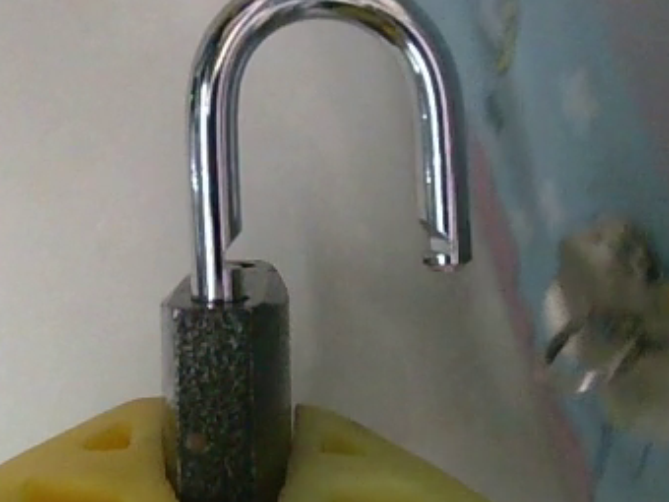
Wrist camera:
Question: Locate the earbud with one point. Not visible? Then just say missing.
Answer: missing

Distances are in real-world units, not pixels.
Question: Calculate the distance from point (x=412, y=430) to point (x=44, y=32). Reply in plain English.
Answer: Taking depth into account, point (x=412, y=430) and point (x=44, y=32) are 8.6 cm apart.

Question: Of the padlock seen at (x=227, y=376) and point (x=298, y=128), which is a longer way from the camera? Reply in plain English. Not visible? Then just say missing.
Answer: Between the padlock seen at (x=227, y=376) and point (x=298, y=128), the object deeper in the scene is point (x=298, y=128).

